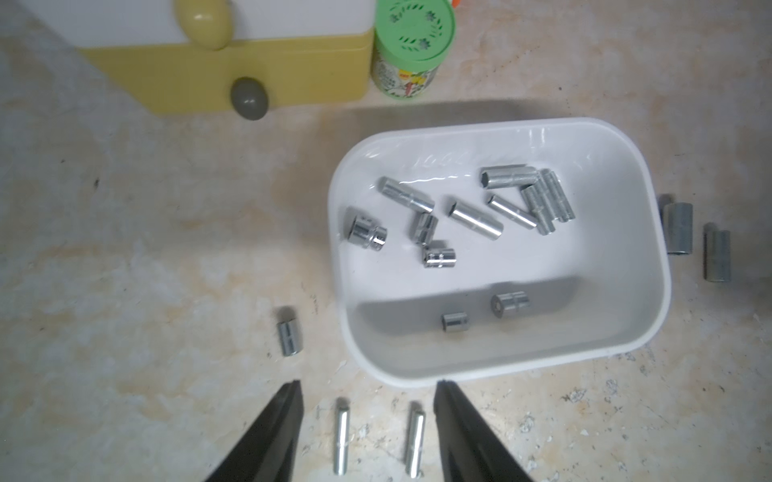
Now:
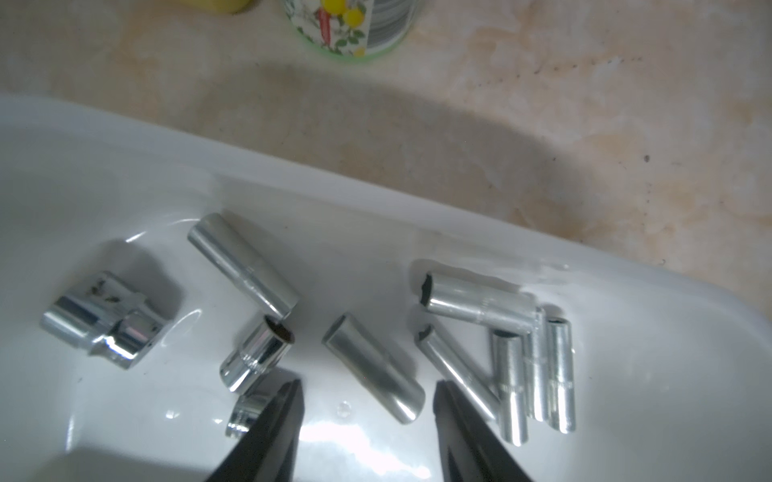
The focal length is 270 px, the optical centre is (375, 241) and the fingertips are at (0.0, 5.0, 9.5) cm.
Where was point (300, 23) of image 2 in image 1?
[395, 90]
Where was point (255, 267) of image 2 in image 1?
[413, 193]
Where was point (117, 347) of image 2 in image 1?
[377, 240]
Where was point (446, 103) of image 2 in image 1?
[460, 100]
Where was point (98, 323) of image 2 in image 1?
[369, 231]
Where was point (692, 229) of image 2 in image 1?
[595, 112]
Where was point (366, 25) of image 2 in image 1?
[425, 81]
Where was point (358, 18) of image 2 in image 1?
[423, 80]
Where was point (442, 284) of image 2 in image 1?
[491, 173]
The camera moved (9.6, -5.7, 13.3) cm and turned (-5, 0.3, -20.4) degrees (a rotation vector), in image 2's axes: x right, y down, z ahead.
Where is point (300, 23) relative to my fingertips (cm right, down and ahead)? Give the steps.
In image 1: (395, 90)
Lens distortion: small
With the camera's turn undone = (395, 90) rotated by (5, -0.3, 20.4) degrees = (453, 76)
Disparity in x = 453 - 300 = 153 px
Pixels from centre = 453 - 375 = 78 px
Depth = (focal length × move right - pixels from centre × move ahead) / disparity = (270 × 9.6 - 78 × 13.3) / 153 = (2592 - 1037.4) / 153 = 1554.6 / 153 = 10.2 cm
Right of the camera ≈ -2.8 cm
Down from the camera ≈ -7.8 cm
Offset = (right, down, depth) - fingertips = (-2.8, -7.8, 10.2) - (0.0, 5.0, 9.5) = (-2.8, -12.8, 0.7) cm
Would the fingertips close on that exact spot? no
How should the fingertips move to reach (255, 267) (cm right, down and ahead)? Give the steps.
In image 1: (413, 193)
Lens distortion: small
With the camera's turn undone = (413, 193) rotated by (5, -0.3, 20.4) degrees = (431, 185)
Disparity in x = 431 - 255 = 176 px
Pixels from centre = 431 - 375 = 56 px
Depth = (focal length × move right - pixels from centre × move ahead) / disparity = (270 × 9.6 - 56 × 13.3) / 176 = (2592 - 744.8) / 176 = 1847.2 / 176 = 10.5 cm
Right of the camera = (x - centre x) × depth / focal length = (255 - 375) × 10.5 / 270 = -4.7 cm
Down from the camera = (y - centre y) × depth / focal length = (267 - 241) × 10.5 / 270 = 1.0 cm
Offset = (right, down, depth) - fingertips = (-4.7, 1.0, 10.5) - (0.0, 5.0, 9.5) = (-4.7, -4.0, 1.0) cm
Would the fingertips close on that exact spot? no
